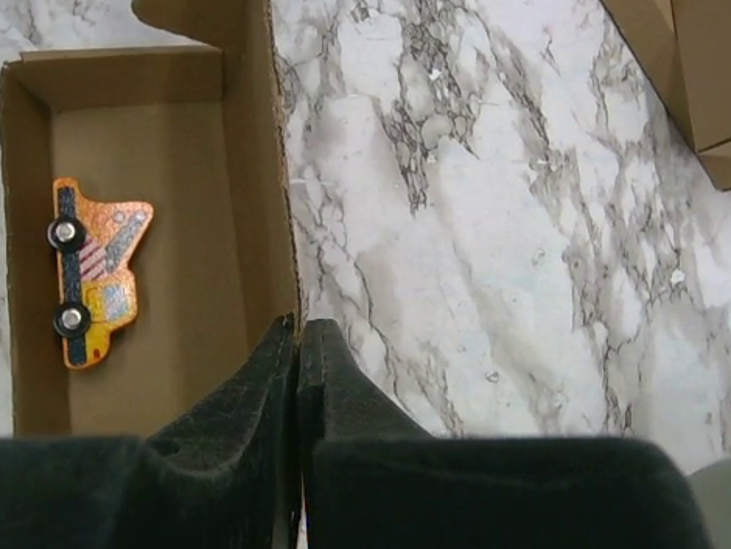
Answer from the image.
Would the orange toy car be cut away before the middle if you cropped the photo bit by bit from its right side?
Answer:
No
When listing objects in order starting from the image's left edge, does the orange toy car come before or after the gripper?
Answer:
Before
